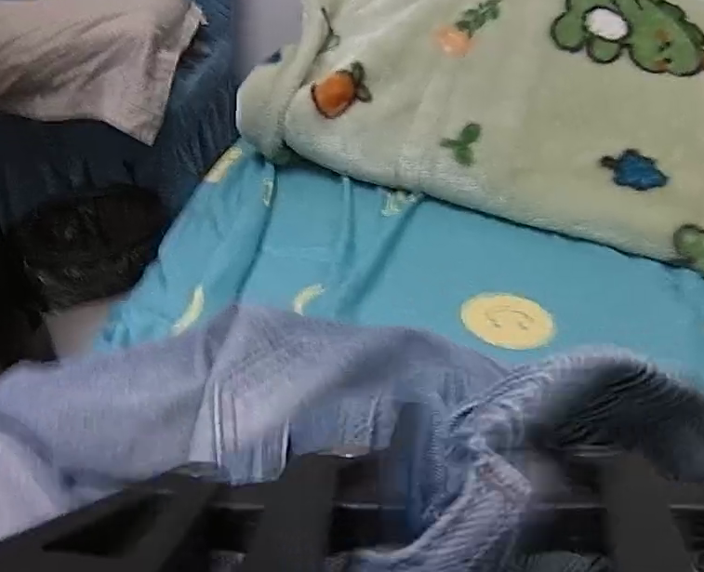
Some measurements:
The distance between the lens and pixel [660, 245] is 21.1 inches.
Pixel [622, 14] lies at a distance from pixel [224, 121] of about 27.0 inches.
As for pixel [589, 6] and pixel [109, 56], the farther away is pixel [109, 56].
